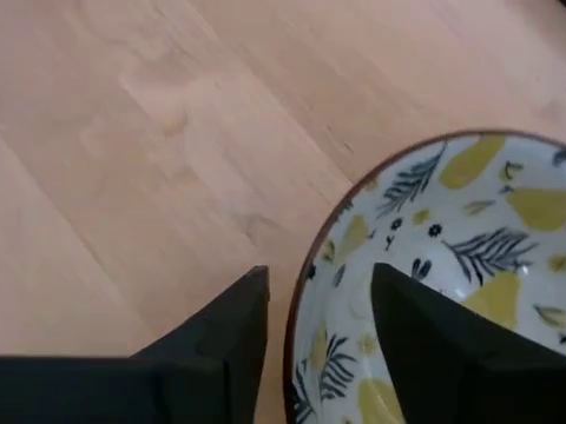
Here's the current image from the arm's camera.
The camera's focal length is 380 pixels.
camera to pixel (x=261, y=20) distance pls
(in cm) 17.0 cm
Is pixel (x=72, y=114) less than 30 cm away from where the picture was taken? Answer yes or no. Yes
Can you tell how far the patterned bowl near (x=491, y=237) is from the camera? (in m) 0.129 m
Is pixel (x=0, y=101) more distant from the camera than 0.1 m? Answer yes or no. Yes
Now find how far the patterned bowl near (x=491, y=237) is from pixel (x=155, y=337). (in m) 0.119 m
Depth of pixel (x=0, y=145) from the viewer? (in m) 0.139 m
